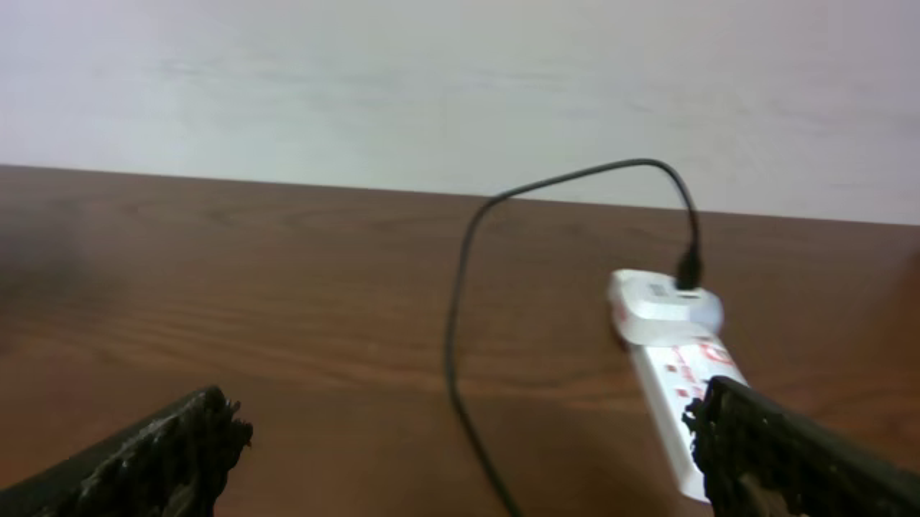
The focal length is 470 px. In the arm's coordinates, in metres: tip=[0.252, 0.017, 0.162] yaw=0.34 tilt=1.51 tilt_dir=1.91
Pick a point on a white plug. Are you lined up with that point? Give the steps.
White plug: at (666, 318)
Where the gripper would land, going straight down: below the picture
Offset right in the picture ≈ 0.149 m
Offset up in the picture ≈ 0.202 m
Picture right, in the arm's axes = (cos(yaw), sin(yaw)) = (cos(0.34), sin(0.34)) = (0.943, 0.333)
Picture up, in the arm's axes = (-sin(yaw), cos(yaw)) = (-0.333, 0.943)
Move = offset right × picture right + offset up × picture up = 0.149 × (0.943, 0.333) + 0.202 × (-0.333, 0.943) = (0.073, 0.240) m
Goal = tip + move = (0.252, 0.017) + (0.073, 0.240) = (0.325, 0.257) m
Distance to move = √(0.073² + 0.240²) = 0.251 m
Lined up (within 0.02 m)? 0.251 ≥ 0.02, so no
